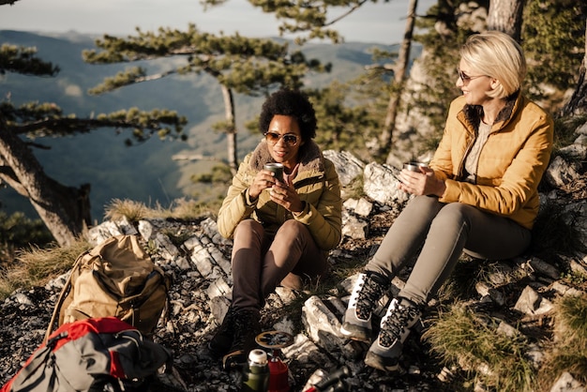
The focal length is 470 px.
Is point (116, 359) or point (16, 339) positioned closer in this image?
point (116, 359)

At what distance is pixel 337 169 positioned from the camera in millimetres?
6359

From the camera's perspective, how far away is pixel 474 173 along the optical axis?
3312 millimetres

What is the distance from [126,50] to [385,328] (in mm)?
17581

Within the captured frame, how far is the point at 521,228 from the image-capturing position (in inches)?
129

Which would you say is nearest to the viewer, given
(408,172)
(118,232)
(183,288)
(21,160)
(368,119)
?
(408,172)

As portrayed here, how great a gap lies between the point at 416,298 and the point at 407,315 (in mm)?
115

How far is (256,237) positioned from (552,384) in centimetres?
206

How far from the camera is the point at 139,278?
3.20 meters

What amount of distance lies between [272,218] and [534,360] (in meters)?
2.11

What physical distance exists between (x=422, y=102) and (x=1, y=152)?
411 inches

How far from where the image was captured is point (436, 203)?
3.04m

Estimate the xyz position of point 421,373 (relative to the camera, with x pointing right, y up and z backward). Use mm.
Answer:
(793, -1101, -2912)

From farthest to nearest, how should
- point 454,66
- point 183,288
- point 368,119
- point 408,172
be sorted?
point 368,119, point 454,66, point 183,288, point 408,172

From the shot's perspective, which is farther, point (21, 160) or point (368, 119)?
point (368, 119)

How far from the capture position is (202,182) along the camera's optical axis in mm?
21188

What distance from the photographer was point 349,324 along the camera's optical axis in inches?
114

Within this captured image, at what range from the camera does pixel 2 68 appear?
12.6 metres

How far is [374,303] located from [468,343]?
58 cm

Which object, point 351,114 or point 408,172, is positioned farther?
point 351,114

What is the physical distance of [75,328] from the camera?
2611 mm

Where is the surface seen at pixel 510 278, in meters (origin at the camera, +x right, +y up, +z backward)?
(1.59, -0.61, -3.43)

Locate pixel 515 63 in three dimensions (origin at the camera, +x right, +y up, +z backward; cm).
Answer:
(138, 82, -292)
